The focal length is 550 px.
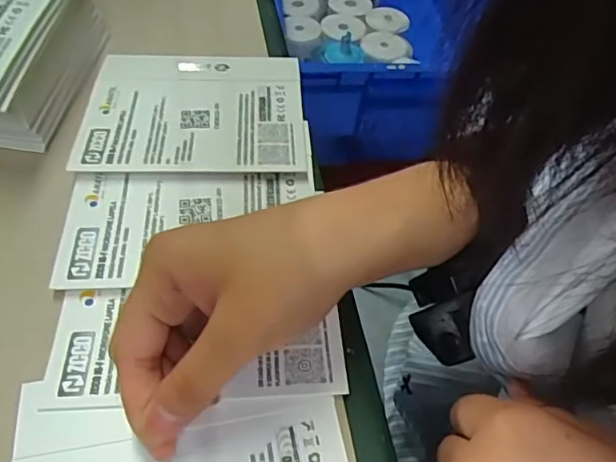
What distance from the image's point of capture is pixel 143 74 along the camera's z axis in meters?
0.337

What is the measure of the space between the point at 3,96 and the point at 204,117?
0.098 m

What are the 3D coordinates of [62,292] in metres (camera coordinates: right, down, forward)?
(-0.108, 0.027, 0.243)

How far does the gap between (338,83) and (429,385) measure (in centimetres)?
36.1

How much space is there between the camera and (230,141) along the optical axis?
29.9 cm

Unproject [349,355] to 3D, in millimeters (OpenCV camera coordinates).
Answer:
(18, 53, 236)

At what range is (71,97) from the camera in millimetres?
317

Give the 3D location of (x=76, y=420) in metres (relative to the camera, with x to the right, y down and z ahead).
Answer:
(-0.088, 0.072, 0.209)

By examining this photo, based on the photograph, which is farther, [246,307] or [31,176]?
[31,176]

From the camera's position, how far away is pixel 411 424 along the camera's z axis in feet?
1.152

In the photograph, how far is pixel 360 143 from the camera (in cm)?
67.8

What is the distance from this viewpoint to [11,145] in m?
0.296

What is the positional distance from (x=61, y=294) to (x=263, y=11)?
0.260m

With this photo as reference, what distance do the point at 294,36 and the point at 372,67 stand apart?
0.265 metres

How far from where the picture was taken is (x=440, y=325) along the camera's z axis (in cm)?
24.0

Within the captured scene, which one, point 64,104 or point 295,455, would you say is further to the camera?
point 64,104

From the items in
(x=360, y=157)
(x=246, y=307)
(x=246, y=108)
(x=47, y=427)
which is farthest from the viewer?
(x=360, y=157)

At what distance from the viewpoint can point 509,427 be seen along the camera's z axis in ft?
0.567

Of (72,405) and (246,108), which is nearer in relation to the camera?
(72,405)

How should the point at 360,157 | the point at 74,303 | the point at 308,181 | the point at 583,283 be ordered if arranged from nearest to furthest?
the point at 583,283 < the point at 74,303 < the point at 308,181 < the point at 360,157

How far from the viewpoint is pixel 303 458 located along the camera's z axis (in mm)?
207

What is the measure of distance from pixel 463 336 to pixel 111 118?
8.59 inches

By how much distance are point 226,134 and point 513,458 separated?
0.694 feet
